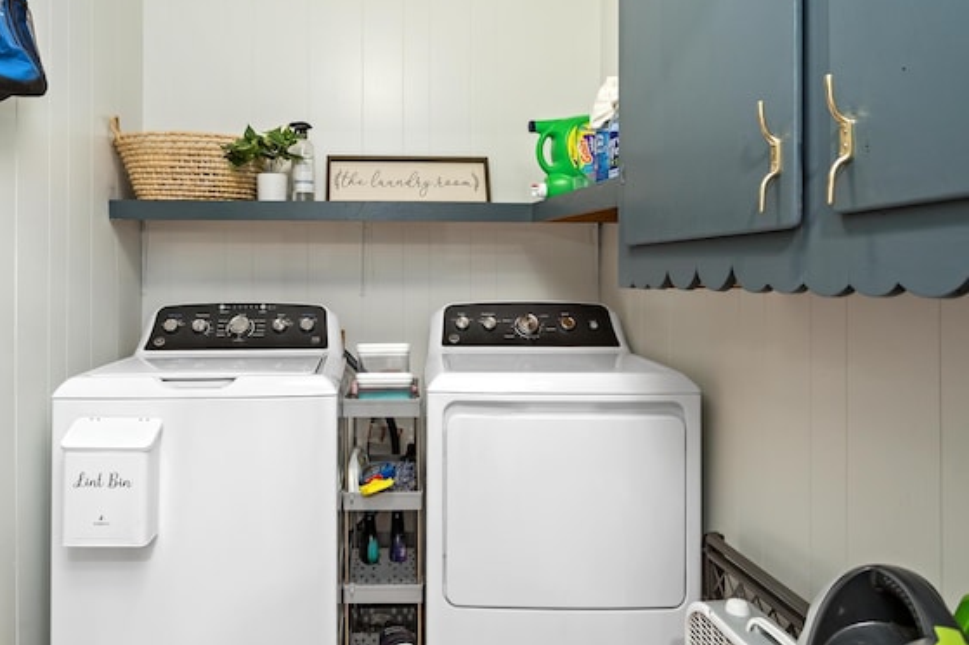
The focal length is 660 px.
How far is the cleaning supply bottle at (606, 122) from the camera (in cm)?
147.0
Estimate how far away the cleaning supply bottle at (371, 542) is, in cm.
170.5
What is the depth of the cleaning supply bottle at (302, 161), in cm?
195.9
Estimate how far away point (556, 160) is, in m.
1.80
